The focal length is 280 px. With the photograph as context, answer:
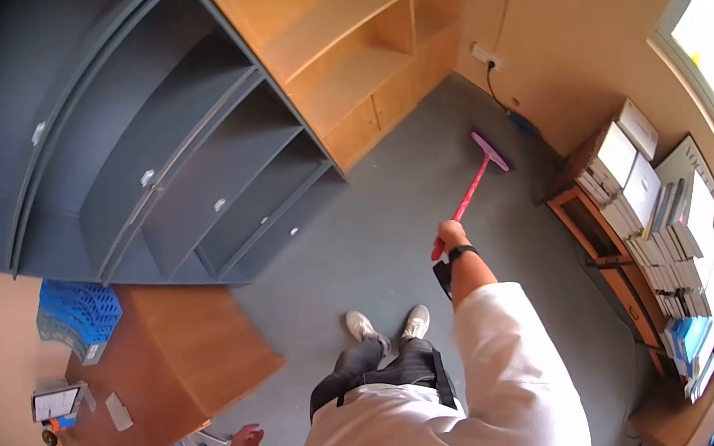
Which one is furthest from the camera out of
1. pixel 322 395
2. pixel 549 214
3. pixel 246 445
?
pixel 549 214

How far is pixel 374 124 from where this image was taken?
4.430 feet

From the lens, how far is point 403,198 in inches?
58.84

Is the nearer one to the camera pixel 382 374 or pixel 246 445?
pixel 246 445

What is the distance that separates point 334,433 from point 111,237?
0.901 metres

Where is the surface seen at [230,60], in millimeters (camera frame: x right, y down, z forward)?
(-364, -475, 668)

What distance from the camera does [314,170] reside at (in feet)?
3.746

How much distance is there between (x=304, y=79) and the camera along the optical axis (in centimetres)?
106.0

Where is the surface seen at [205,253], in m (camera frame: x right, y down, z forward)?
(-0.632, 0.133, 1.057)

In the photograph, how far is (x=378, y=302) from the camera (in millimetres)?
1435

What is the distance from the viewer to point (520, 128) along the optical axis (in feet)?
4.670

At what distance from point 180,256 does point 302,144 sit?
2.064 feet

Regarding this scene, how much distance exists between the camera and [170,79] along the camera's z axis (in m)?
0.619

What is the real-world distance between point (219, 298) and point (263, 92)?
1116mm

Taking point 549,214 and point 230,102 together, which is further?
point 549,214

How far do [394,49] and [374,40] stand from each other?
0.312ft

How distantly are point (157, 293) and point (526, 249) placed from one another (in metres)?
1.706

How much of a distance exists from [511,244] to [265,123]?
1.201 metres

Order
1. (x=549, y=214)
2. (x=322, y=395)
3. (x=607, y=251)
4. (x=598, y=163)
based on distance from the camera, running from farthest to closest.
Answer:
1. (x=549, y=214)
2. (x=607, y=251)
3. (x=598, y=163)
4. (x=322, y=395)

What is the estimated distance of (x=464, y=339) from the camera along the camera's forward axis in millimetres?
344

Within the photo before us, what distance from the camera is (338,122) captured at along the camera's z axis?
1154 millimetres

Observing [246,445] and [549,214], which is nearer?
[246,445]

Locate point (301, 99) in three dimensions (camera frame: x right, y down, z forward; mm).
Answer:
(-227, -512, 1077)
